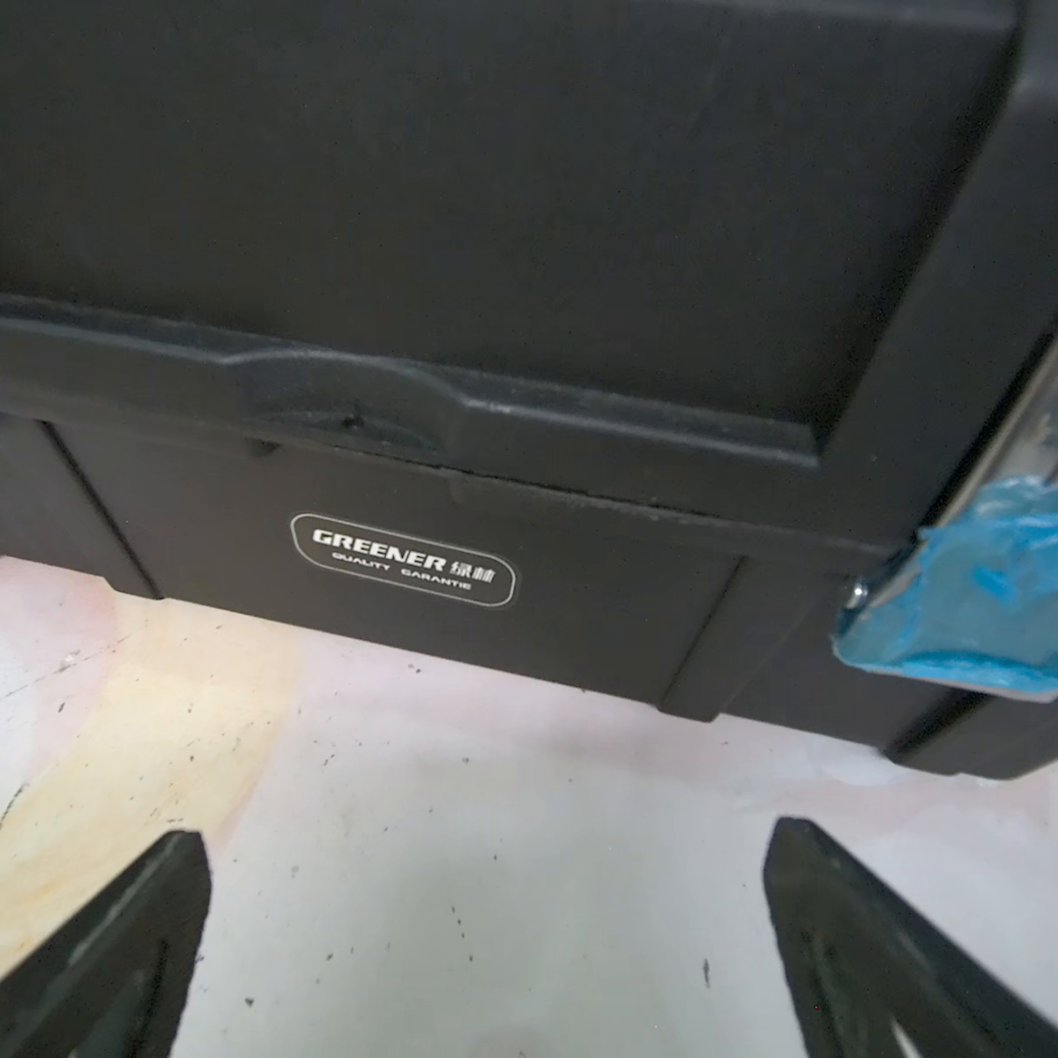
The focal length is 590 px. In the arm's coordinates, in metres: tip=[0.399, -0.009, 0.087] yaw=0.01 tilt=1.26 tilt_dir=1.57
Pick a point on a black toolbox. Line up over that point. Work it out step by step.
Black toolbox: at (592, 299)
Going straight down, the gripper lands at: (470, 965)
Offset right in the image ≈ 0.014 m
Offset up in the image ≈ 0.060 m
Image right, in the arm's axes = (cos(yaw), sin(yaw)) = (cos(0.01), sin(0.01)) = (1.000, 0.010)
Image up, in the arm's axes = (-sin(yaw), cos(yaw)) = (-0.010, 1.000)
Move = offset right * image right + offset up * image up = 0.014 * (1.000, 0.010) + 0.060 * (-0.010, 1.000) = (0.013, 0.060) m
Goal = tip + move = (0.399, -0.009) + (0.013, 0.060) = (0.412, 0.051) m
Length of the move = sqrt(0.013^2 + 0.060^2) = 0.061 m
Already lined up (within 0.02 m)? 0.061 >= 0.02, so no
